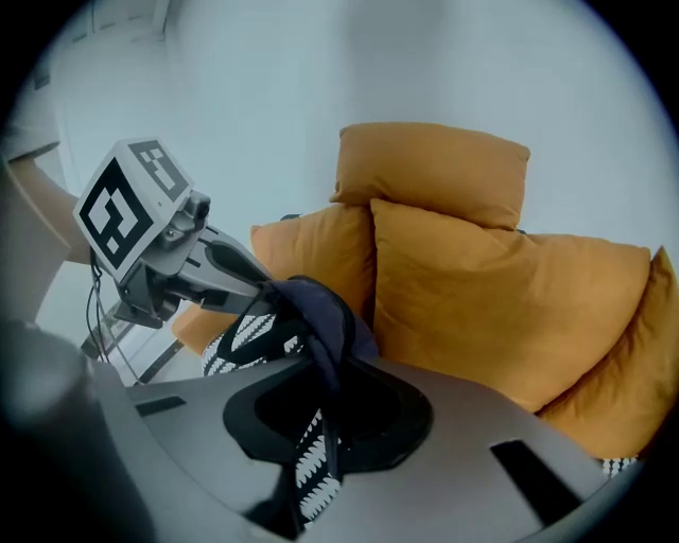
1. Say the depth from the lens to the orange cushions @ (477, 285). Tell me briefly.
Depth: 16.2 cm.
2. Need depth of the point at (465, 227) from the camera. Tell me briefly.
Somewhere near 18.1 cm.
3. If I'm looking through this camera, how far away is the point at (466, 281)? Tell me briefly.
Roughly 17.0 cm.
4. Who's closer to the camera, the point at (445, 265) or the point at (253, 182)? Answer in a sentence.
The point at (445, 265) is the nearer one.
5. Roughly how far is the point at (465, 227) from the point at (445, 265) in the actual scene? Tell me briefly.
About 6.4 cm, straight-line.
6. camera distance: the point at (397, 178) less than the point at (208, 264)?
No.
